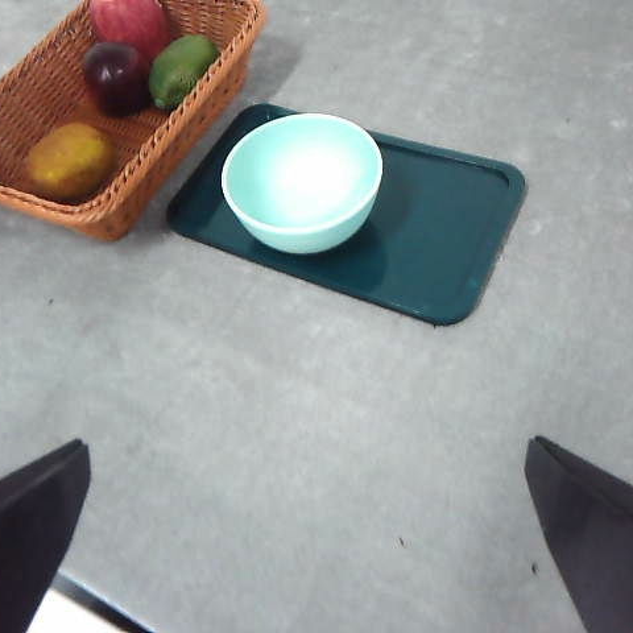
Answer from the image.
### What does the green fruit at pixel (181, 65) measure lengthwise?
72 mm

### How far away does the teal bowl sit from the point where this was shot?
489 mm

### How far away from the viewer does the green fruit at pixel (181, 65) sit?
518 mm

